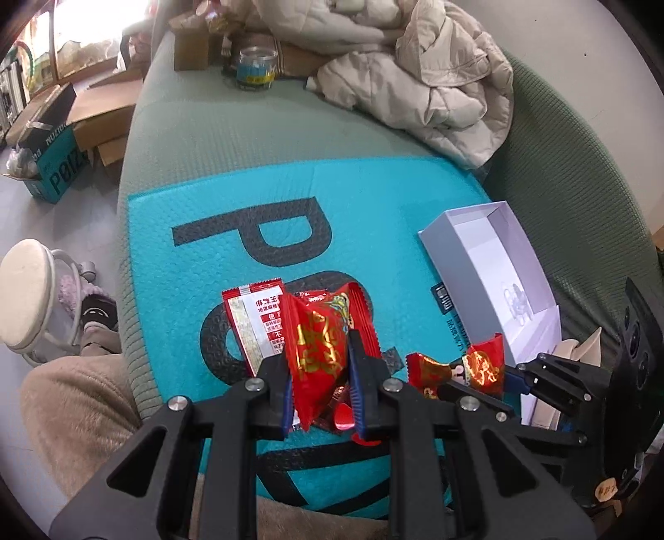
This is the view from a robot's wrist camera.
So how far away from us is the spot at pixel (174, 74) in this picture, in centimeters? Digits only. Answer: 37.2
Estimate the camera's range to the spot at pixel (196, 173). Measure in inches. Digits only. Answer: 10.8
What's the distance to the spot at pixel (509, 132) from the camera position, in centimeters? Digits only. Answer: 40.4
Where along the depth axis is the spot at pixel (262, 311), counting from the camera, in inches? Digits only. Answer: 8.6
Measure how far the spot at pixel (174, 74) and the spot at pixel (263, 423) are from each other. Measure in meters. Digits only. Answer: 0.650
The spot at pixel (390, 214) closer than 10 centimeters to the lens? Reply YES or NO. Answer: NO.
